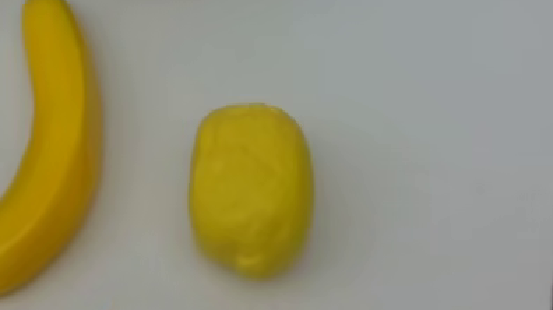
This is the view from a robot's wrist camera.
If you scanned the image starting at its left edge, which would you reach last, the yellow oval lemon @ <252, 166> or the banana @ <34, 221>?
The yellow oval lemon
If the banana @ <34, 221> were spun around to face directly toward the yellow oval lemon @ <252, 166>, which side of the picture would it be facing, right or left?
Right
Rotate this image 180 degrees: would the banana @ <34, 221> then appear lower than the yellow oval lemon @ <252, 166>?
No
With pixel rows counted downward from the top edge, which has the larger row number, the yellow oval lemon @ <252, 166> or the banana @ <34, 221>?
The banana
